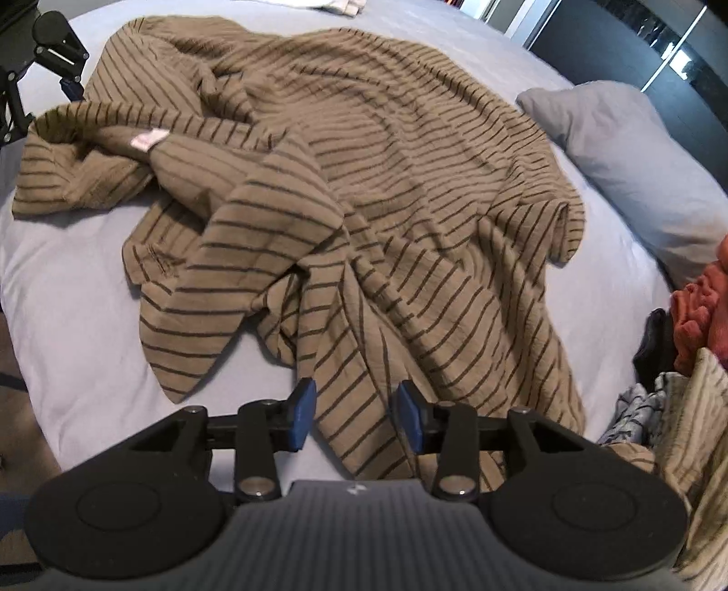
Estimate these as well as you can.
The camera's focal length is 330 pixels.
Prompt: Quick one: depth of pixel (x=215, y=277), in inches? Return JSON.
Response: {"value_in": 6.5}

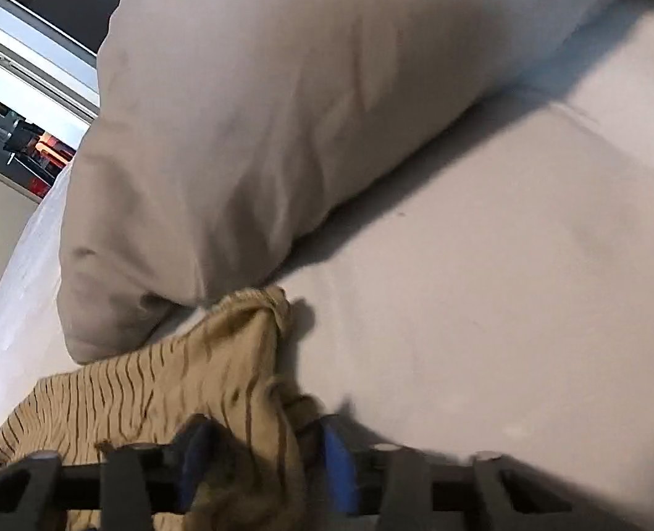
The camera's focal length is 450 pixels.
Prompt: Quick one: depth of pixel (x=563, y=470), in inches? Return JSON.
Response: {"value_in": 3.8}

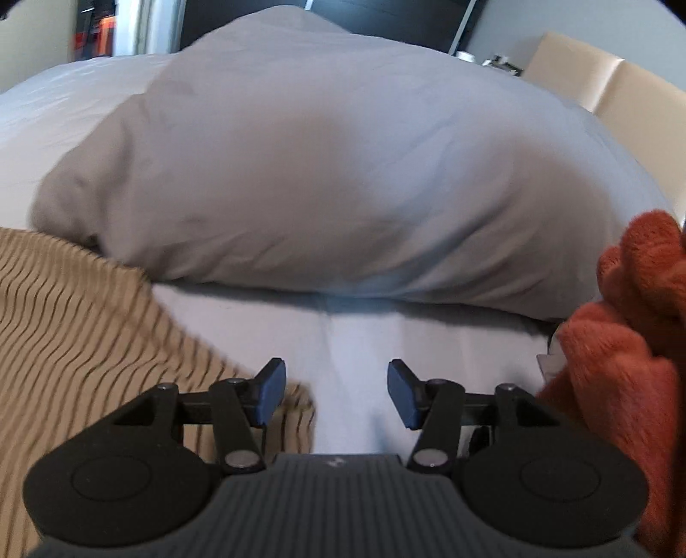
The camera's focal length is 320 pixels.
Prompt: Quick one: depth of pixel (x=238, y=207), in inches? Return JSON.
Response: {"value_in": 9.3}

